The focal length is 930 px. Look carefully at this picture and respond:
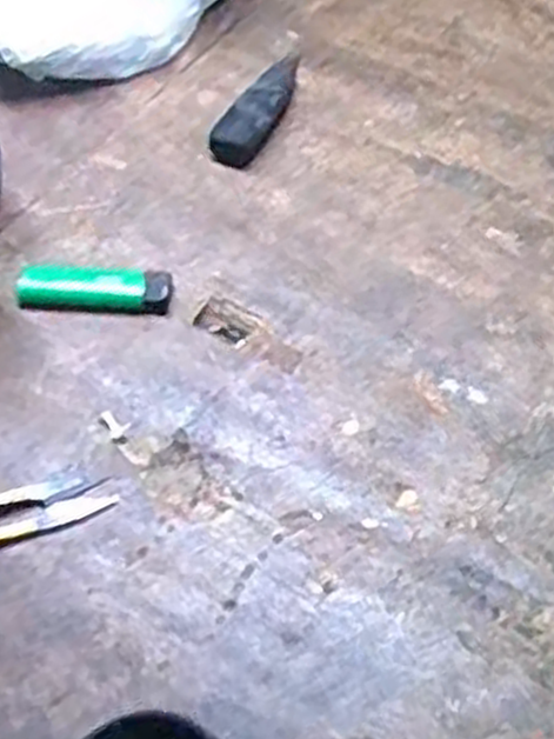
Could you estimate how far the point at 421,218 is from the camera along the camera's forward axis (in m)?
0.573

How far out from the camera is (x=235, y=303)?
0.533 m

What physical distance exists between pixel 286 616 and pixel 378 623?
4.1 centimetres

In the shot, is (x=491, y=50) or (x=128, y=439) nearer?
(x=128, y=439)

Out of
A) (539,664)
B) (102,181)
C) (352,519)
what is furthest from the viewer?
(102,181)

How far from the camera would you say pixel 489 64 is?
0.653m

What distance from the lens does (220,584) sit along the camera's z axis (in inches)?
17.20

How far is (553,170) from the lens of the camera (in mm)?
593

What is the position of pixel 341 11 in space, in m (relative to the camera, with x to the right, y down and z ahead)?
(0.050, -0.272, 0.699)

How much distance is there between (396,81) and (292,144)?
4.01 inches

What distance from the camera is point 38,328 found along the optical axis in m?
0.523

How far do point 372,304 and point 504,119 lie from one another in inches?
7.47

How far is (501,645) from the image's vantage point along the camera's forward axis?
1.366 ft

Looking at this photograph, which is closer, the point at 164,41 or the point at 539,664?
the point at 539,664

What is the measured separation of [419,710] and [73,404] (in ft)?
0.747

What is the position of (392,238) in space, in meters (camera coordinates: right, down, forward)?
(0.071, -0.081, 0.566)

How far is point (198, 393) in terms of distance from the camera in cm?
49.7

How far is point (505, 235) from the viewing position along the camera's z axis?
56.1 cm

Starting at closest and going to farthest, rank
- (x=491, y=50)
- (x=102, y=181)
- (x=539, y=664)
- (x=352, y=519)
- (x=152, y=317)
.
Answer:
1. (x=539, y=664)
2. (x=352, y=519)
3. (x=152, y=317)
4. (x=102, y=181)
5. (x=491, y=50)

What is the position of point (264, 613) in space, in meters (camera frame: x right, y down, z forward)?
(-0.004, 0.109, 0.429)

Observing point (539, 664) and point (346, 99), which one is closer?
point (539, 664)

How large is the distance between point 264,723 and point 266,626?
0.137 ft

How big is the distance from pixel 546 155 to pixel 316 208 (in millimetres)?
162
